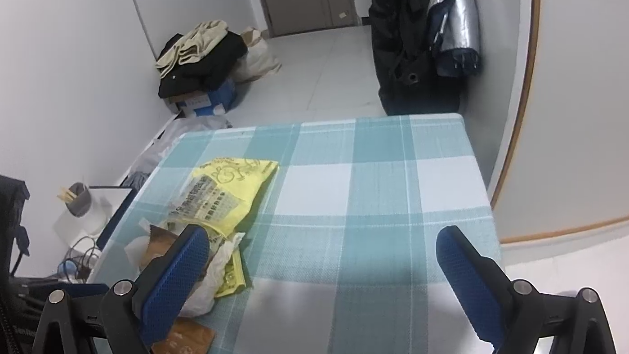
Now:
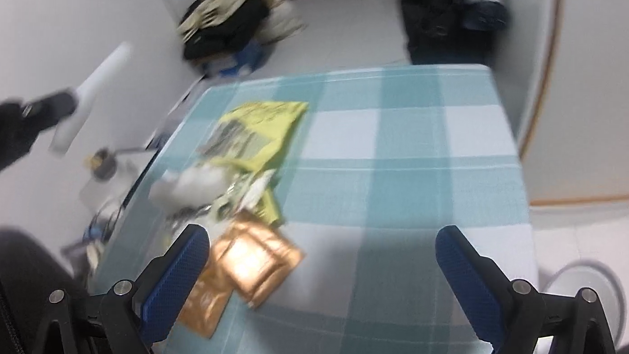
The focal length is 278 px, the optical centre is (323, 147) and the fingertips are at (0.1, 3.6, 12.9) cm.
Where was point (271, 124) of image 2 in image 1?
[242, 184]
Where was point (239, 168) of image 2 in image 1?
[209, 228]
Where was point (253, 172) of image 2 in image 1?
[222, 235]
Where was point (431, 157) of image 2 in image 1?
[404, 213]
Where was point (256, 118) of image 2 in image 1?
[227, 176]
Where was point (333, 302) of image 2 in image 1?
out of view
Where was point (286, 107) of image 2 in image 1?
[257, 166]
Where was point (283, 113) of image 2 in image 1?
[254, 172]
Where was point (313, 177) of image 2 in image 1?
[286, 234]
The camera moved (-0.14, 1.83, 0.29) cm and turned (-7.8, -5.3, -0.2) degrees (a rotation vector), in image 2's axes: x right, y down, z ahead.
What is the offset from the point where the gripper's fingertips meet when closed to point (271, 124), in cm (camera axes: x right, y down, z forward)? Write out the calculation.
In image 1: (242, 184)
Lens distortion: too large to triangulate
Depth: about 29.2 cm
Right of the camera = (x - centre x) * depth / focal length = (271 - 323) * 29.2 / 278 = -5.5 cm
Down from the camera = (y - centre y) * depth / focal length = (124 - 147) * 29.2 / 278 = -2.4 cm
Offset = (right, down, depth) - fingertips = (-5.5, -2.4, 29.2) - (0.1, 3.6, 12.9) = (-5.6, -6.0, 16.3) cm
Would the fingertips close on that exact spot? no
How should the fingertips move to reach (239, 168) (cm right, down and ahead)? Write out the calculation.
In image 1: (209, 228)
Lens distortion: too large to triangulate
Depth: about 24.7 cm
Right of the camera: about -7.7 cm
Down from the camera: about 1.9 cm
Offset = (right, down, depth) - fingertips = (-7.7, 1.9, 24.7) - (0.1, 3.6, 12.9) = (-7.8, -1.7, 11.8) cm
Would the fingertips close on that exact spot? no
